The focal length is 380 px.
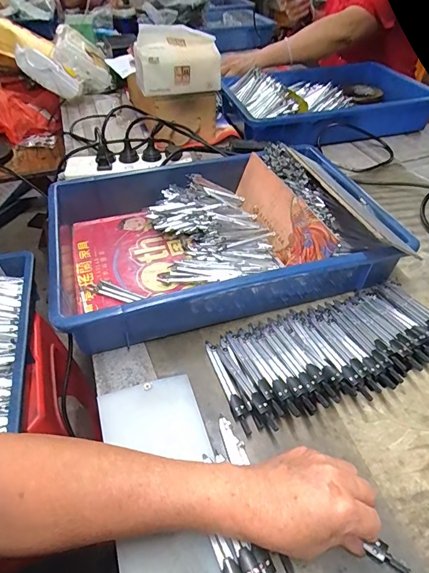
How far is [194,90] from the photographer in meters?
0.710

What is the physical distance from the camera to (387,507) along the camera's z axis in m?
0.317

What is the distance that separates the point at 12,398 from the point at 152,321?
0.263m

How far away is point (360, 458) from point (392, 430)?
4.6 centimetres

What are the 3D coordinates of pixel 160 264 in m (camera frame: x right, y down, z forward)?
(-0.075, -0.031, 0.517)

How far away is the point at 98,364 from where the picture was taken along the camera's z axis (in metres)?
0.411

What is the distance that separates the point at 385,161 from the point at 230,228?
1.239 feet

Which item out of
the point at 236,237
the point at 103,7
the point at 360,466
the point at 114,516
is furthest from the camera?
the point at 103,7

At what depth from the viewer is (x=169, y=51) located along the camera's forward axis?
64.8 cm

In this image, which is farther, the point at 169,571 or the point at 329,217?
the point at 329,217

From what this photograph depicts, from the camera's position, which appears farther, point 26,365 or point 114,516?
point 26,365

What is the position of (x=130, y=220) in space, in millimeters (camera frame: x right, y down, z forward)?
(-132, -102, 585)

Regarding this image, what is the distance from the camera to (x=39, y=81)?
869mm

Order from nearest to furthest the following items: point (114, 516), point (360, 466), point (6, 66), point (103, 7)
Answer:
point (114, 516), point (360, 466), point (6, 66), point (103, 7)

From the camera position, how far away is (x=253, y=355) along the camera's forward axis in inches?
15.94

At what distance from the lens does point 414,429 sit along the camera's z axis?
364 mm

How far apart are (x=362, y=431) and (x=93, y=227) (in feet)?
1.481

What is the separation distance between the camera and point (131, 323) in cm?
39.3

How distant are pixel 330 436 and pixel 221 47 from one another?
3.551 feet

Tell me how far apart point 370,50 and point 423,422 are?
106.3 centimetres

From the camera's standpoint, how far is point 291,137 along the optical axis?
0.724m

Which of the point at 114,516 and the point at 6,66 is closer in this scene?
the point at 114,516

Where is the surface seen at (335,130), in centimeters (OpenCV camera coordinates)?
(23.7, -30.4, 73.6)
